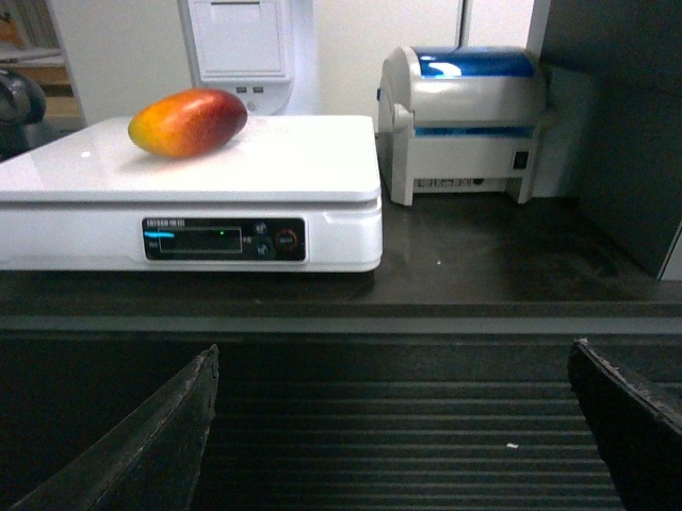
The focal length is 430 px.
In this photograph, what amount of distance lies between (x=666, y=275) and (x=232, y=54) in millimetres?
559

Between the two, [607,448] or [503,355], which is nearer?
[607,448]

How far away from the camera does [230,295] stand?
36.2 cm

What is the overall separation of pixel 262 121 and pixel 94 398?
1.190 ft

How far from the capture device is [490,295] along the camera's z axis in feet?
1.189

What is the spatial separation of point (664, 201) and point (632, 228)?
0.050 meters

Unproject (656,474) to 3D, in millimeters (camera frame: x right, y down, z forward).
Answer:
(53, 36, 74)

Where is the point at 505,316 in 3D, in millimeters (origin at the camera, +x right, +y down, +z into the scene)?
(130, 43, 357)

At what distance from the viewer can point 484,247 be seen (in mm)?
439

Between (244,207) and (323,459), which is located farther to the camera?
(323,459)

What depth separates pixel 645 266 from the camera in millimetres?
394

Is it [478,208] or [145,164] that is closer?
[145,164]

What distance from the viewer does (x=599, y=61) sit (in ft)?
1.194

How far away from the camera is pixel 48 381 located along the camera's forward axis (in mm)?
391

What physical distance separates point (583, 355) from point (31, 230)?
15.85 inches

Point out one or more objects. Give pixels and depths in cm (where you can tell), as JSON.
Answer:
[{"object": "scale", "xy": [310, 161]}, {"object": "dark panel", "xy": [629, 128]}, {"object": "mango", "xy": [189, 121], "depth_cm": 37.9}]

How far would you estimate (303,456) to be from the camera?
0.434 m

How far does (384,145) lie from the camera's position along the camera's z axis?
1.865 ft
